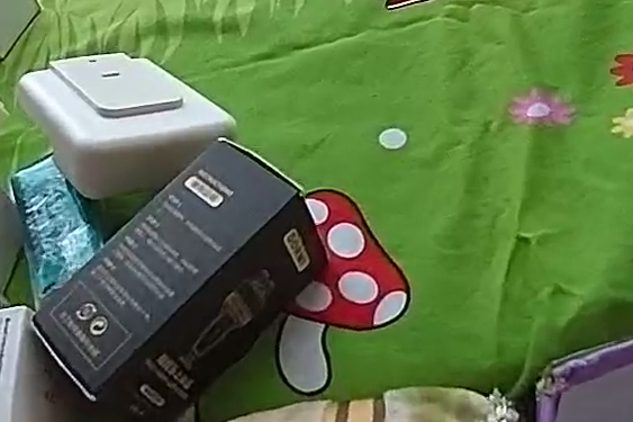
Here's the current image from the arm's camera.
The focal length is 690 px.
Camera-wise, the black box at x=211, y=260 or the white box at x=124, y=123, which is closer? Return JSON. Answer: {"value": "black box"}
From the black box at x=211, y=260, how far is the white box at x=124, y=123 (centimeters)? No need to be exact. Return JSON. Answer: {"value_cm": 7}
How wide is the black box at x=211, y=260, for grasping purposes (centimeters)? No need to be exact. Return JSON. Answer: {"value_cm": 5}
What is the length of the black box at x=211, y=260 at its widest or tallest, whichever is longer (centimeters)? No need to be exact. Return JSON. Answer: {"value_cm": 8}
